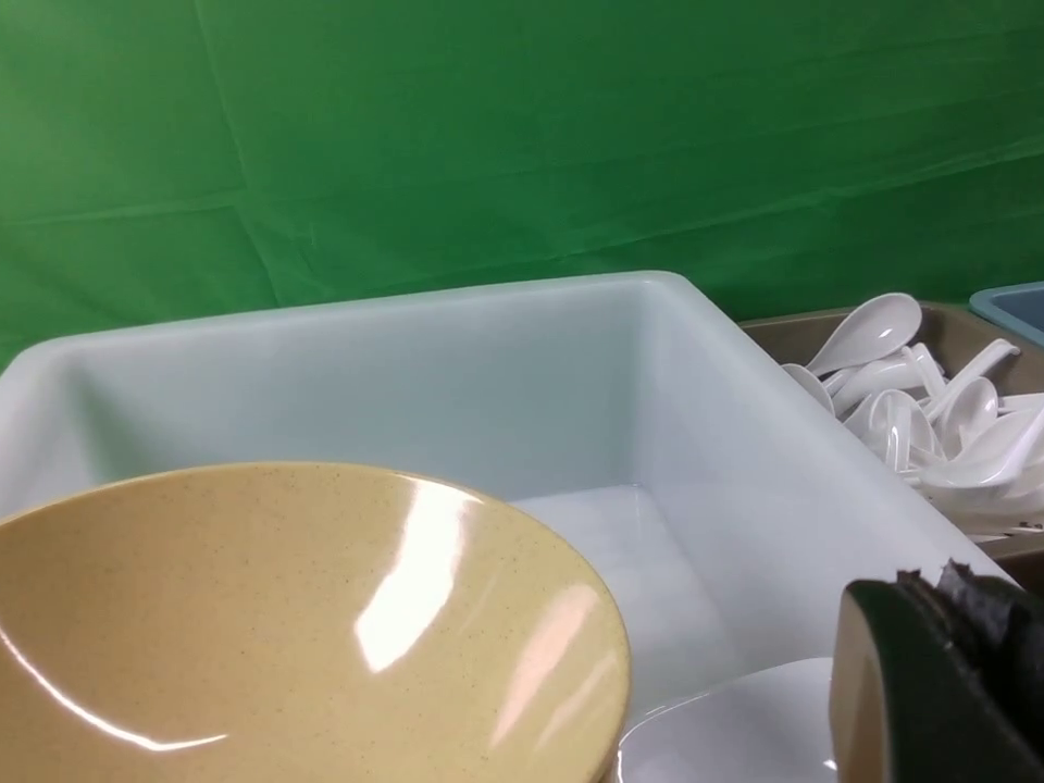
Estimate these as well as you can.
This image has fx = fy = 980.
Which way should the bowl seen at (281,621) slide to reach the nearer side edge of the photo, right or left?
left

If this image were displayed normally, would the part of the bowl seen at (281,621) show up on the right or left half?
left

